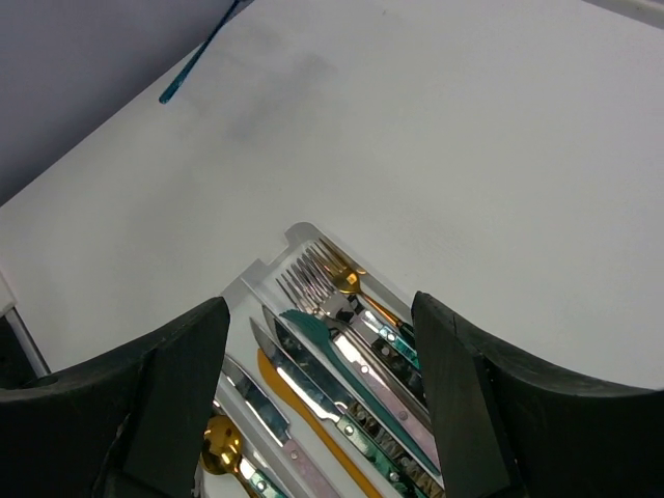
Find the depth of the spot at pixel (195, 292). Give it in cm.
approx. 40.5 cm

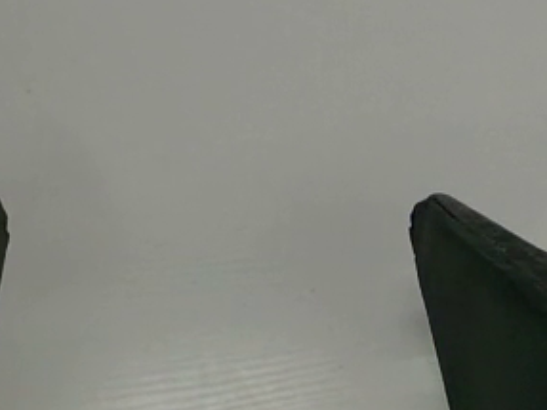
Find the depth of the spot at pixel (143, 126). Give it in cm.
approx. 45.3 cm

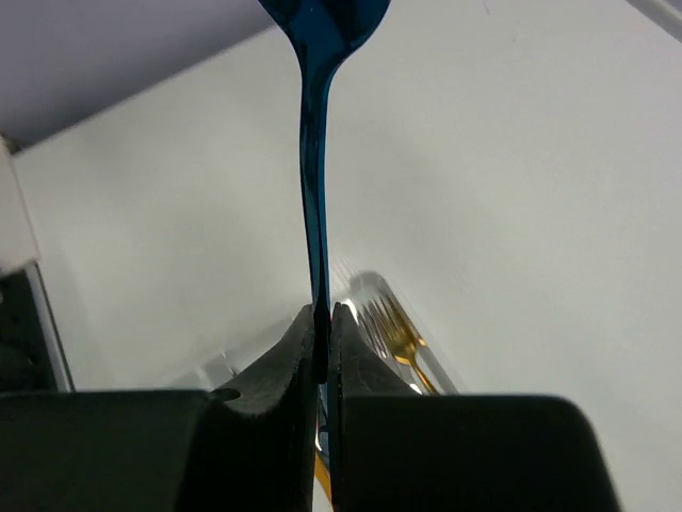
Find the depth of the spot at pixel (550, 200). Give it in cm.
approx. 38.6 cm

